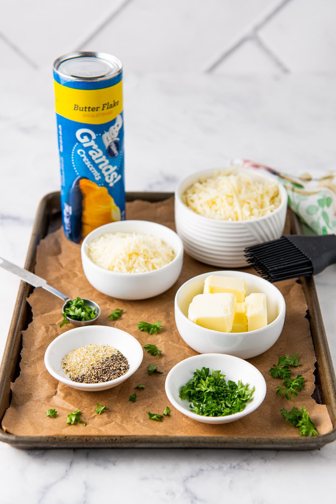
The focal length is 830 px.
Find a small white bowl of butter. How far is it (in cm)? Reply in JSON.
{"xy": [226, 321], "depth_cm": 65.2}
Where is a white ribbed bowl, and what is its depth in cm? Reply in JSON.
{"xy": [225, 233], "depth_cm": 75.7}
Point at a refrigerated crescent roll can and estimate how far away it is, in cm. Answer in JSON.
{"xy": [90, 141], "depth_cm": 74.8}
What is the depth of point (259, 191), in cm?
78.3
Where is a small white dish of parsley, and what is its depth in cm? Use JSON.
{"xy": [215, 387], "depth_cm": 62.8}
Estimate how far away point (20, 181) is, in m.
0.939
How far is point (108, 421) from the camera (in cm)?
62.1
